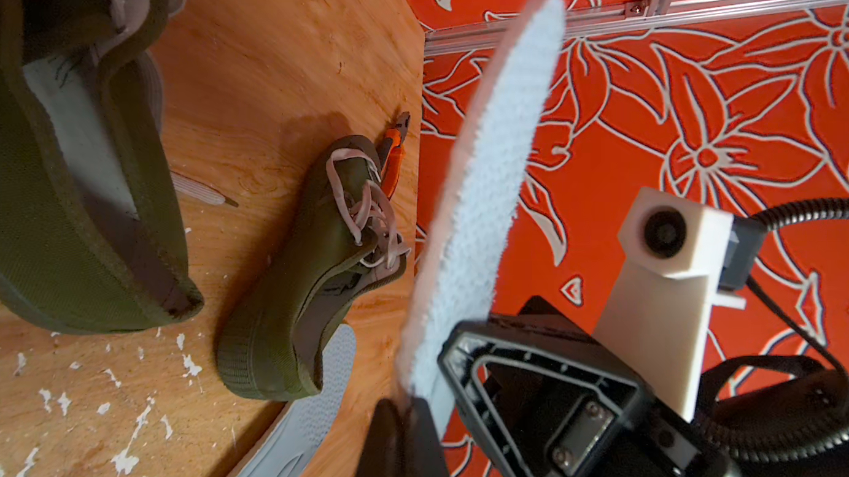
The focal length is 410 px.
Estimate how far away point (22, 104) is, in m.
0.136
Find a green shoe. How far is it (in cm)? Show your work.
Pixel: (343, 254)
Edge pixels: (259, 398), (379, 180)
Apparent span = sqrt((379 - 259)**2 + (398 - 180)**2) = 249 px
Physical span ~ 19.5 cm
Depth = focal length * physical span / apparent span = 410 * 19.5 / 249 = 32.1 cm
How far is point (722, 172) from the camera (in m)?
0.638
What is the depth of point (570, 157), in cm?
72.4
